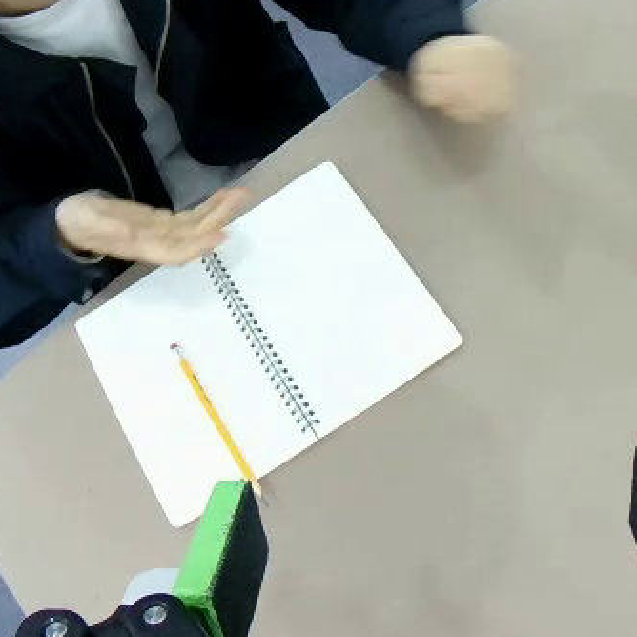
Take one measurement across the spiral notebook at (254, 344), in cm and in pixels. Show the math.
True span: about 28.2 cm
Endpoints: (122, 429), (398, 252)
Span in the image = sqrt((398 - 122)^2 + (429 - 252)^2) = 328 px
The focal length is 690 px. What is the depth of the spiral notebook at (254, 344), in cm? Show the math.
Distance = focal length * true span / span in the image = 690 * 28.2 / 328 = 59.3 cm
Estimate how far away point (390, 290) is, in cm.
57.4
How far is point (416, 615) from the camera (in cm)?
48.2
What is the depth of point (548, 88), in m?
0.63
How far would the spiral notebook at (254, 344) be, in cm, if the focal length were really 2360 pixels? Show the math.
Distance = focal length * true span / span in the image = 2360 * 28.2 / 328 = 202.9 cm
